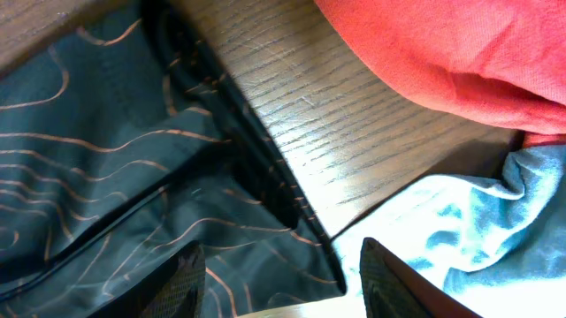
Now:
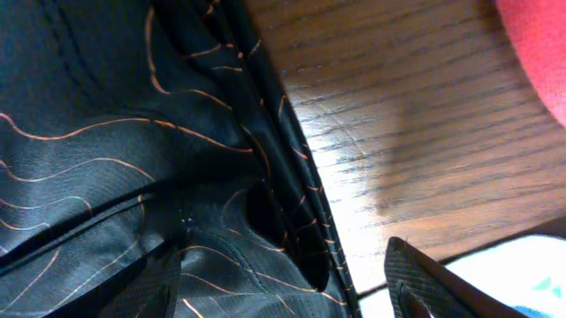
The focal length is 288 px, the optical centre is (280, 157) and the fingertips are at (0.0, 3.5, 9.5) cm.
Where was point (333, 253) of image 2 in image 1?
[304, 208]
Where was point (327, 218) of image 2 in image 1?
[293, 181]
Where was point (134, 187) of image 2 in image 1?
[156, 180]
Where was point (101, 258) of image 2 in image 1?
[138, 237]
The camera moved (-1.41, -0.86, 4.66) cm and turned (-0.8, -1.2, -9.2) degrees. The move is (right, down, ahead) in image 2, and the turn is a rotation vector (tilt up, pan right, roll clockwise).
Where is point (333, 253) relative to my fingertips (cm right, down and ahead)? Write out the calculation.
Same point in image 1: (304, 208)
Lens distortion: small
With the camera's turn undone = (304, 208) rotated by (0.8, 1.2, 9.2) degrees = (302, 208)
Shift in y = 208 - 253 = -45 px
Pixels from centre = 208 - 157 = 51 px
Depth = (focal length * move down - pixels from centre * move ahead) / shift = (288 * (-0.86) - 51 * 4.66) / (-45) = (-247.68 - 237.66) / (-45) = -485.34 / (-45) = 10.8 cm
Right of the camera = (x - centre x) * depth / focal length = (333 - 280) * 10.8 / 288 = 2.0 cm
Down from the camera = (y - centre y) * depth / focal length = (253 - 157) * 10.8 / 288 = 3.6 cm
Offset = (right, down, depth) - fingertips = (2.0, 3.6, 10.8) - (0.0, 3.5, 9.5) = (2.0, 0.1, 1.3) cm
Between the fingers? maybe
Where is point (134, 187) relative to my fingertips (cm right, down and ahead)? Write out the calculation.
Same point in image 1: (156, 180)
Lens distortion: small
With the camera's turn undone = (156, 180) rotated by (0.8, 1.2, 9.2) degrees = (161, 156)
Shift in y = 156 - 187 = -31 px
Pixels from centre = 156 - 157 = -1 px
Depth = (focal length * move down - pixels from centre * move ahead) / shift = (288 * (-0.86) - (-1) * 4.66) / (-31) = (-247.68 - (-4.66)) / (-31) = -243.02 / (-31) = 7.8 cm
Right of the camera = (x - centre x) * depth / focal length = (134 - 280) * 7.8 / 288 = -4.0 cm
Down from the camera = (y - centre y) * depth / focal length = (187 - 157) * 7.8 / 288 = 0.8 cm
Offset = (right, down, depth) - fingertips = (-4.0, 0.8, 7.8) - (0.0, 3.5, 9.5) = (-4.0, -2.7, -1.7) cm
Between the fingers? no
